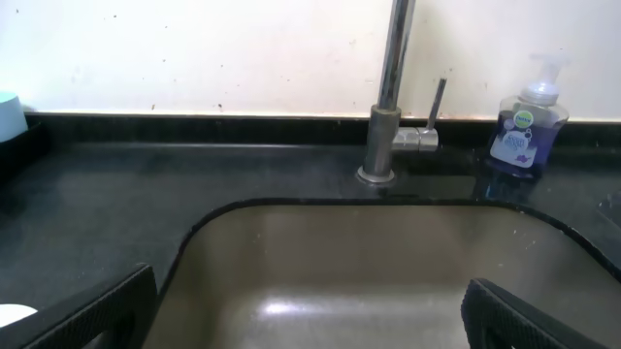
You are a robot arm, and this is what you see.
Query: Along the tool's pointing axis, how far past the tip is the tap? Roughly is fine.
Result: Roughly 31 cm.
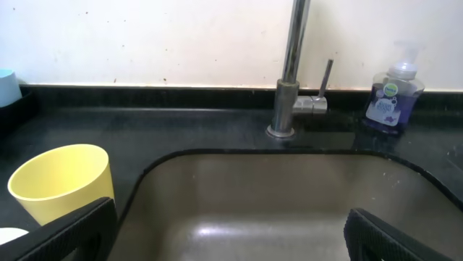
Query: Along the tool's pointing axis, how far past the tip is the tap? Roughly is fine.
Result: Roughly 31 cm.
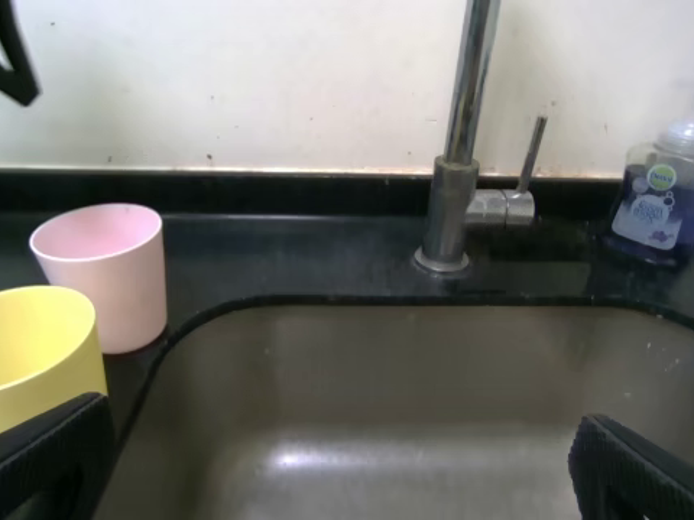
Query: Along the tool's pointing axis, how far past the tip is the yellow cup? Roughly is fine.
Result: Roughly 11 cm.
